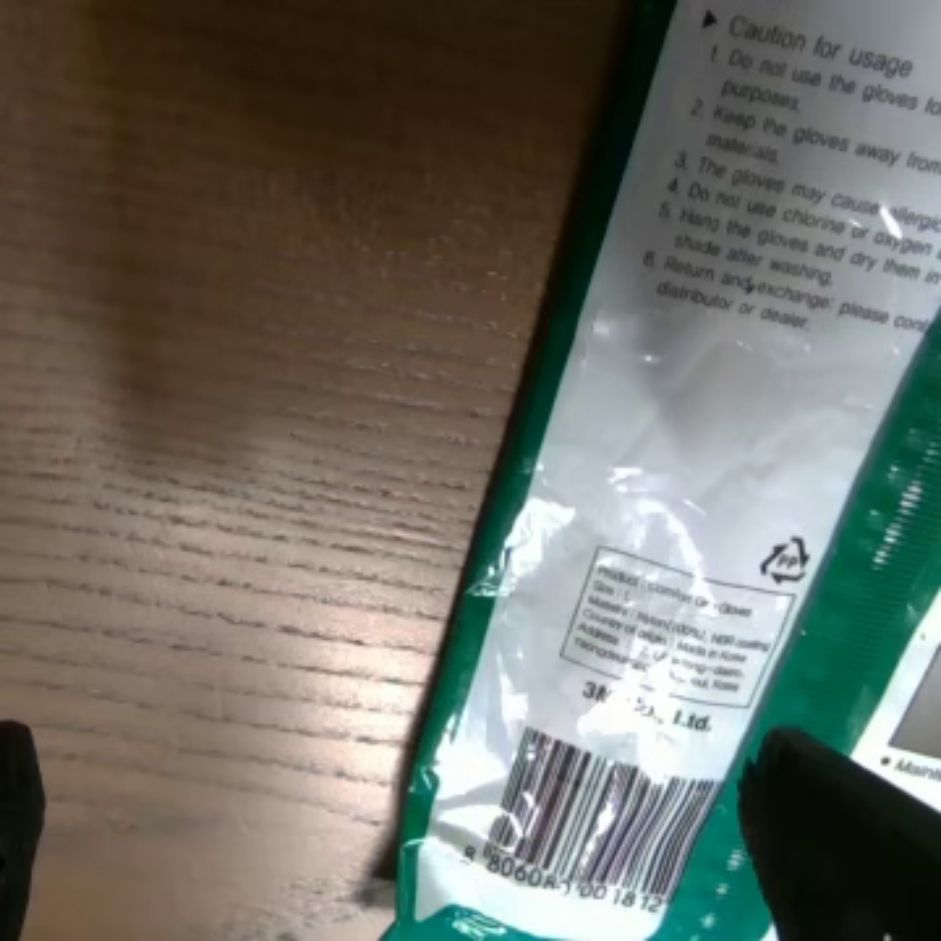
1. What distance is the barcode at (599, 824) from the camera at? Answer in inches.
about 6in
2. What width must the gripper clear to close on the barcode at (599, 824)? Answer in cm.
about 4cm
